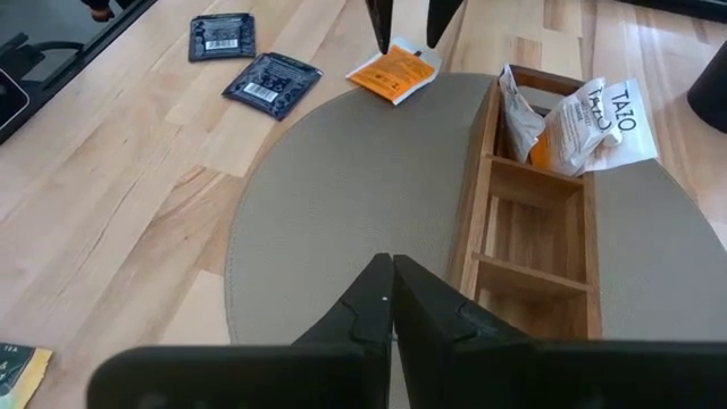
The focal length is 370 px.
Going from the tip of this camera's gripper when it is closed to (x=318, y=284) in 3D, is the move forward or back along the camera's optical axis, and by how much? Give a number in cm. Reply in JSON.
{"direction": "forward", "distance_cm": 14.2}

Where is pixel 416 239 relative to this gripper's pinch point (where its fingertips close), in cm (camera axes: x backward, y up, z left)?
(-16.6, -0.5, -3.2)

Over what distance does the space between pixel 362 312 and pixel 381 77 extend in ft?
1.051

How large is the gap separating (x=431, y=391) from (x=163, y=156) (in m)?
0.297

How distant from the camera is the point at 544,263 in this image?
25.9 centimetres

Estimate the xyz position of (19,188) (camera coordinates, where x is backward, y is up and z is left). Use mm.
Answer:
(-276, 14, 257)

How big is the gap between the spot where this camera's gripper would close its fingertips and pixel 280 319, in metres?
0.153

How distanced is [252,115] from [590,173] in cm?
27.2

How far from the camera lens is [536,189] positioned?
26.2cm

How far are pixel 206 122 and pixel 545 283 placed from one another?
0.956 ft

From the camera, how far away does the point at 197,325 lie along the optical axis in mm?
234

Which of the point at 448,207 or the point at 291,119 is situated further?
the point at 291,119

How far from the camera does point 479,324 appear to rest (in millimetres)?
65

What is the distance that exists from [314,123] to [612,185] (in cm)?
26.3

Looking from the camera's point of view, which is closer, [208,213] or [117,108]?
[208,213]

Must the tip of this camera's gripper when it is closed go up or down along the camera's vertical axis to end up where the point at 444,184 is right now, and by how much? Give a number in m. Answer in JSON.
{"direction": "up", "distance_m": 0.037}

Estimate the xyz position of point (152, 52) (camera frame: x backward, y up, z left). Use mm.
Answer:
(-363, 153, 206)

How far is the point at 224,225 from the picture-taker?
0.889 feet

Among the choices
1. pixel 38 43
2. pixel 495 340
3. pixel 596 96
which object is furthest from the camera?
pixel 38 43

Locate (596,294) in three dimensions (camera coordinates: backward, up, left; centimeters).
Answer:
(-20.8, -5.0, -13.5)

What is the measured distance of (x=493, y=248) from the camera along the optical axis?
0.264m

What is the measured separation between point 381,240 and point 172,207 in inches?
6.25

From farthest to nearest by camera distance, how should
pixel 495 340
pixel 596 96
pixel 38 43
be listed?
pixel 38 43
pixel 596 96
pixel 495 340

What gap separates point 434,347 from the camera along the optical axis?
0.224ft

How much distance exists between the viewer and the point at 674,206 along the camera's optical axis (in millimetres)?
306

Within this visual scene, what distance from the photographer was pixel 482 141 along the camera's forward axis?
26.4 cm

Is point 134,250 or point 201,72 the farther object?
point 201,72
